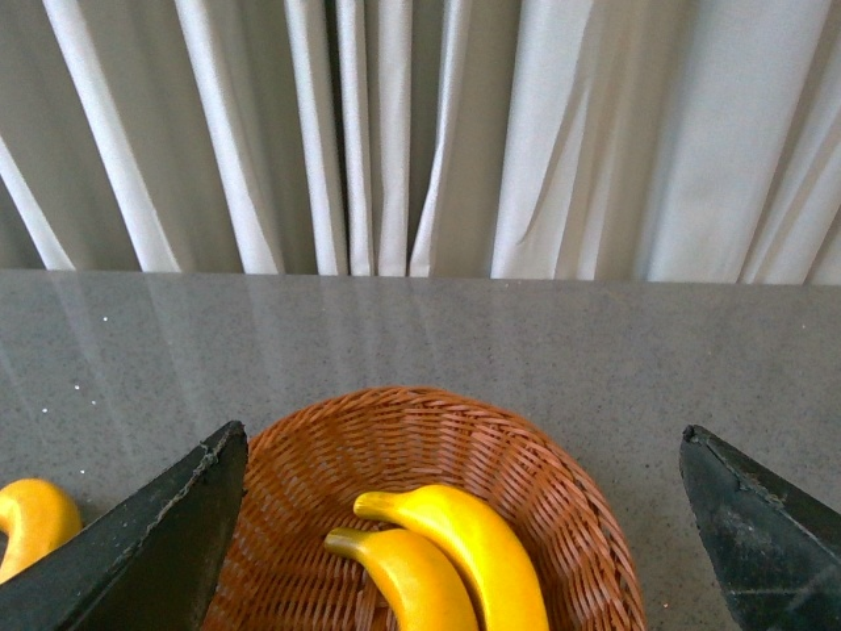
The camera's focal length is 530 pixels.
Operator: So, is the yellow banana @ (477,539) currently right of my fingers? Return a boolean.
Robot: True
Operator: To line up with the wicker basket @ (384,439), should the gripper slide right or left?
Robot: left
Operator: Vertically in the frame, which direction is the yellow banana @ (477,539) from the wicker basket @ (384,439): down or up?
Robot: down
